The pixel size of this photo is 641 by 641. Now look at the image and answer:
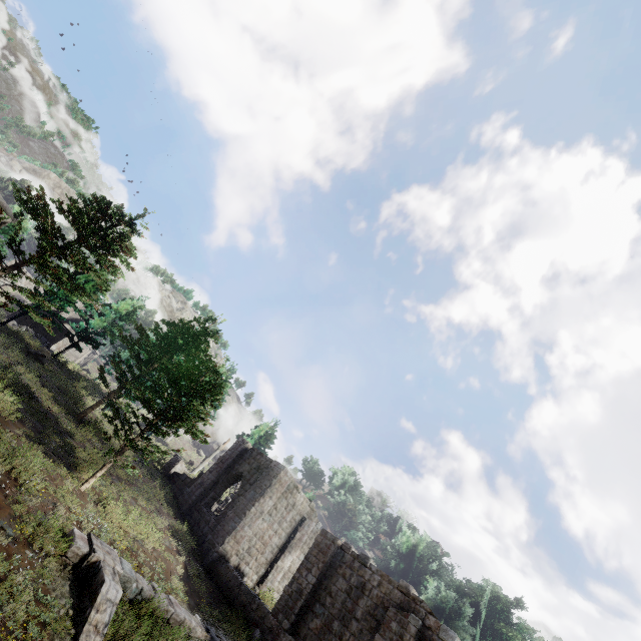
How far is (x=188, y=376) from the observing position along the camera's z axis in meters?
14.9

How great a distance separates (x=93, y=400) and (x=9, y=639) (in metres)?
28.2

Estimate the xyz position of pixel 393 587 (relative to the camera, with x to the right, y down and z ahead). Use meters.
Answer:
(3.24, 11.92, 14.31)

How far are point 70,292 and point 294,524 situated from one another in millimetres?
20570

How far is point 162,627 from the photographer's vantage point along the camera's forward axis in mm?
10375

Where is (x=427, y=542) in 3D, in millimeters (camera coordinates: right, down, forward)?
(16557, 34436, 49750)

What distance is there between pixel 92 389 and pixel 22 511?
1155 inches

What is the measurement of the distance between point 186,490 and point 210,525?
3883 mm

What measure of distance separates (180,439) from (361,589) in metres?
47.2

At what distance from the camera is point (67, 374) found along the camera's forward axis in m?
31.3

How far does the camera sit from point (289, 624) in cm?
1468

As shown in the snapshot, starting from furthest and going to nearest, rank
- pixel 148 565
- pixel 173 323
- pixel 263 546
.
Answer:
1. pixel 173 323
2. pixel 263 546
3. pixel 148 565

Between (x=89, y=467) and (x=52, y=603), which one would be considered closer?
(x=52, y=603)

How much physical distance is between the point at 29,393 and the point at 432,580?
2301 inches

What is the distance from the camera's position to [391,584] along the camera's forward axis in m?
14.4

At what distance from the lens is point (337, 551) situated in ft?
54.7

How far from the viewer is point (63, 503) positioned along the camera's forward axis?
1108cm

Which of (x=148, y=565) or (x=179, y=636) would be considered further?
(x=148, y=565)

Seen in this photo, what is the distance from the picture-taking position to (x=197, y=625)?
39.9 ft

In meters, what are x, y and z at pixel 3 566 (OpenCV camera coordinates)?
(-7.45, 5.77, 7.53)

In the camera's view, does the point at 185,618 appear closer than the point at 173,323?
Yes

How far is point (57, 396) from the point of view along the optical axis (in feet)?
71.4

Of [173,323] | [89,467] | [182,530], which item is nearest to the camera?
[89,467]
